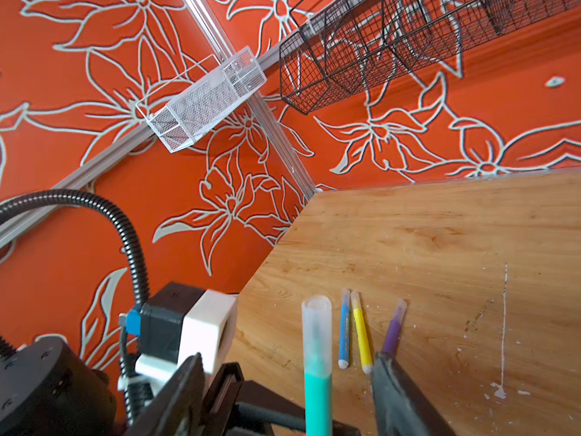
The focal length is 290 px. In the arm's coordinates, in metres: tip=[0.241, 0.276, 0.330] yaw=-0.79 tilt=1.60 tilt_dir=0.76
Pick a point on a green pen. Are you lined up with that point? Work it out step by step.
Green pen: pixel (318, 404)
Where the gripper would land if lowered straight down: below the picture
Offset right in the picture ≈ -0.023 m
Offset up in the picture ≈ 0.033 m
Picture right, in the arm's axes = (cos(yaw), sin(yaw)) = (cos(-0.79), sin(-0.79)) = (0.704, -0.710)
Picture up, in the arm's axes = (-sin(yaw), cos(yaw)) = (0.710, 0.704)
Move = offset right × picture right + offset up × picture up = -0.023 × (0.704, -0.710) + 0.033 × (0.710, 0.704) = (0.007, 0.040) m
New position = tip + move = (0.241, 0.276) + (0.007, 0.040) = (0.248, 0.316) m
Length of the move = √(0.007² + 0.040²) = 0.041 m
Lined up (within 0.02 m)? 0.041 ≥ 0.02, so no
